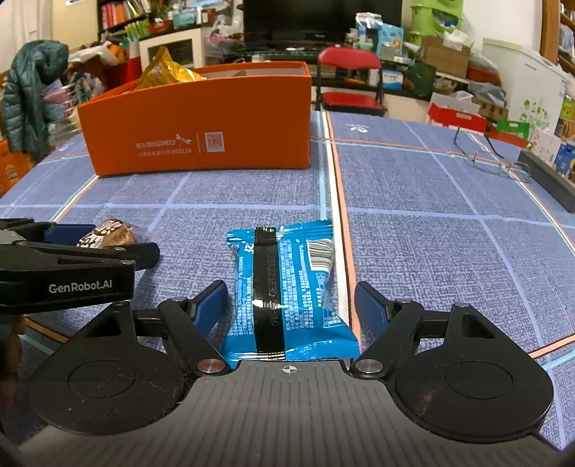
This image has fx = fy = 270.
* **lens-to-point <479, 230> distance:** 21.7 cm
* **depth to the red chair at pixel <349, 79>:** 133.8 cm
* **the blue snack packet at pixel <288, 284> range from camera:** 14.5 cm
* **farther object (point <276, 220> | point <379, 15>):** point <379, 15>
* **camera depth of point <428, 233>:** 21.3 cm
